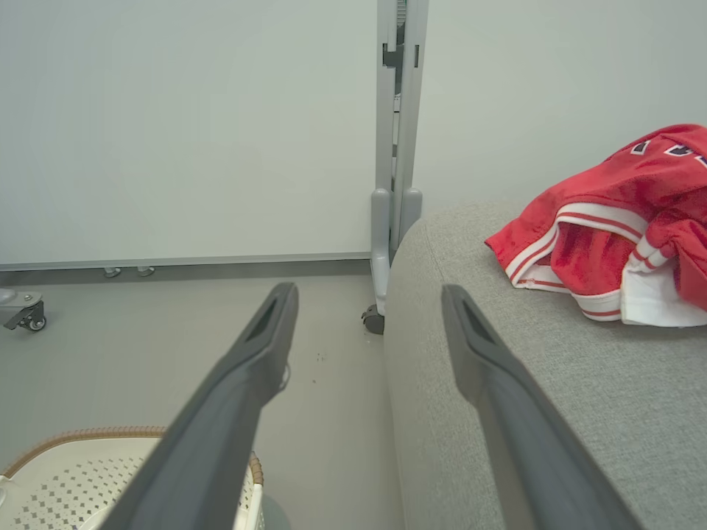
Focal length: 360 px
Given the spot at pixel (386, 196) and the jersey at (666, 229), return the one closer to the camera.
The jersey at (666, 229)
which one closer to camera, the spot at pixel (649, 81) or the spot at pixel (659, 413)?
The spot at pixel (659, 413)
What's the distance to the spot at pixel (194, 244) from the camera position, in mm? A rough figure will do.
895 mm
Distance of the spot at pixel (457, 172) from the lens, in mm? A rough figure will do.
807 mm
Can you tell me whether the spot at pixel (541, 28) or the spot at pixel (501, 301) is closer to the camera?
The spot at pixel (501, 301)
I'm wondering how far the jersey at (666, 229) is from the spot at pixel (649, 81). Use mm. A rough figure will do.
695 mm
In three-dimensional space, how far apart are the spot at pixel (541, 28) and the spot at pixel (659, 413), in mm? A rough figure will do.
705 mm
